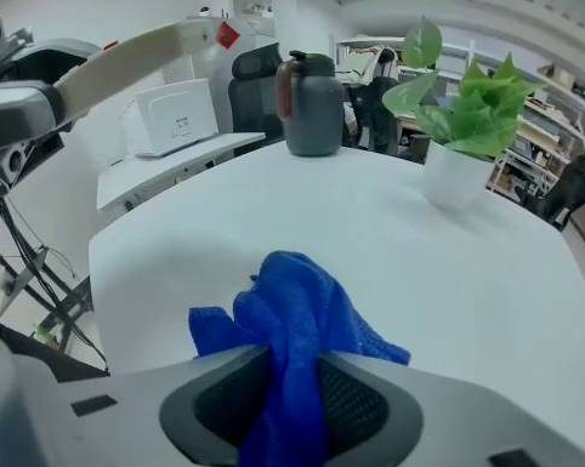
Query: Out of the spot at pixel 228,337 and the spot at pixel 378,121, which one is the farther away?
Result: the spot at pixel 378,121
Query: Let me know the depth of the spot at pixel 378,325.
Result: 4.4 in
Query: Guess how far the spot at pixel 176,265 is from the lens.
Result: 6.9 in
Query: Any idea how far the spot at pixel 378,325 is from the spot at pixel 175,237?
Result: 9.6 in
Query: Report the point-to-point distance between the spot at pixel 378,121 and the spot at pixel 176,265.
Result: 60.2 in
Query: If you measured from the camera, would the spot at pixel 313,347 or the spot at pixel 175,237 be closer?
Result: the spot at pixel 313,347
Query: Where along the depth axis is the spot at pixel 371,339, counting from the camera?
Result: 3.9 in
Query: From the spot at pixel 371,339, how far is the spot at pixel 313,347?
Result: 1.6 in
